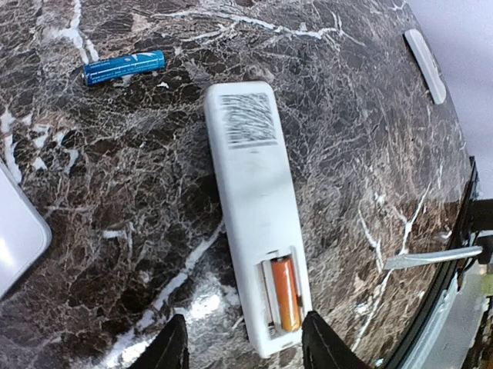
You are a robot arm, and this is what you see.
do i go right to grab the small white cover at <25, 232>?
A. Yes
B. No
B
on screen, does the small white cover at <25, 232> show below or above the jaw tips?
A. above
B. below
A
